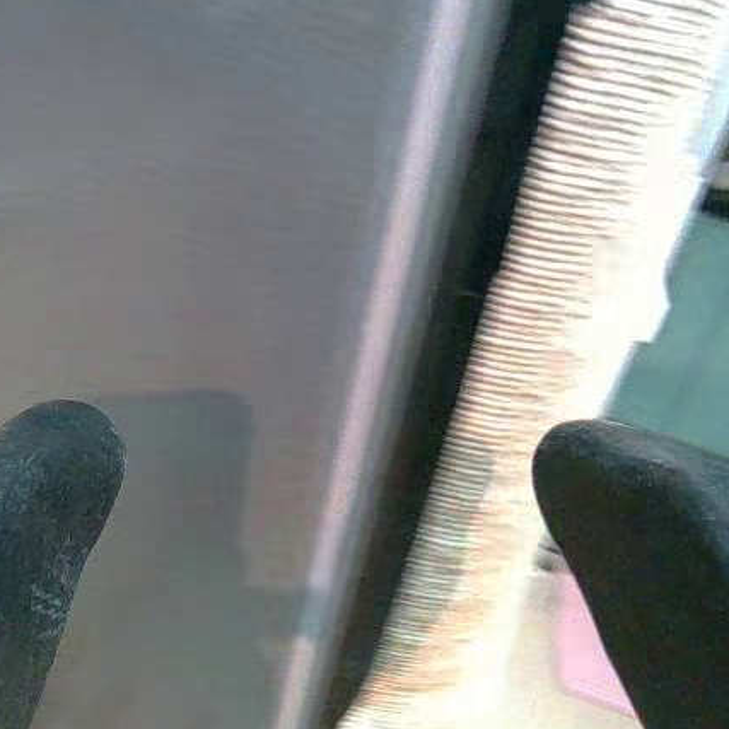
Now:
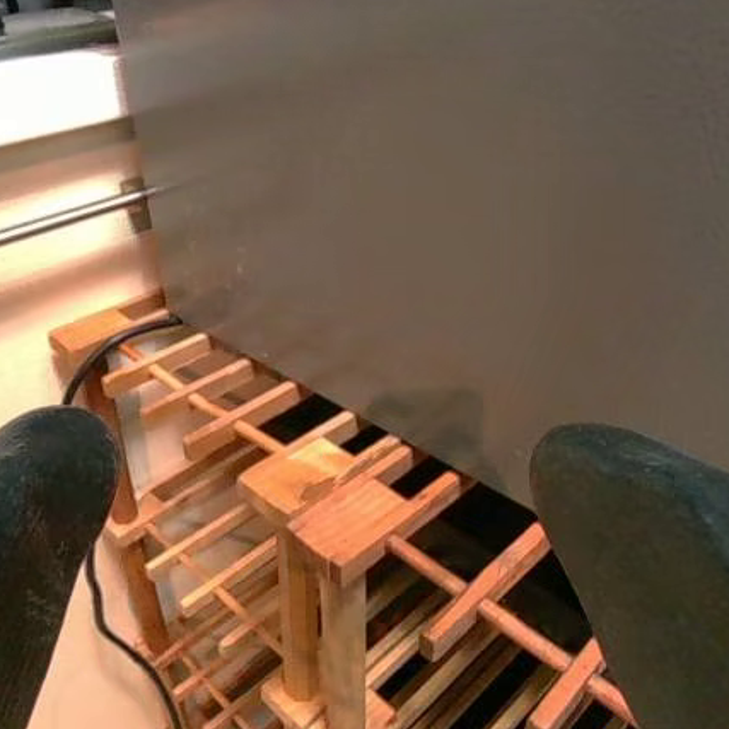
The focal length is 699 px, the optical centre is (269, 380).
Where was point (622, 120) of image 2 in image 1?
hidden
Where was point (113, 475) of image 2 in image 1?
on the gripper
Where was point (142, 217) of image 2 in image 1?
out of view
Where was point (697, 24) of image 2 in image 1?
hidden
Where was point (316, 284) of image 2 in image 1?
out of view
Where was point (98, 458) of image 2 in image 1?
on the gripper
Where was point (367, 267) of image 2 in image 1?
out of view
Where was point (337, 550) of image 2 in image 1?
out of view
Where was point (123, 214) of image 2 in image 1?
out of view
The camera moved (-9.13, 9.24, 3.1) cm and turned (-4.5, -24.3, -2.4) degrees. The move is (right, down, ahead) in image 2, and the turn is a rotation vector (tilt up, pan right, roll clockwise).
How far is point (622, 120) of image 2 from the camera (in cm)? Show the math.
Match in image 1: hidden, so can't triangulate
Depth by eye: about 21.3 cm
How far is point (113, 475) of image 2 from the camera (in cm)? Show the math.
Match in image 1: it moves with the camera, so can't triangulate
Depth by eye: about 10.0 cm
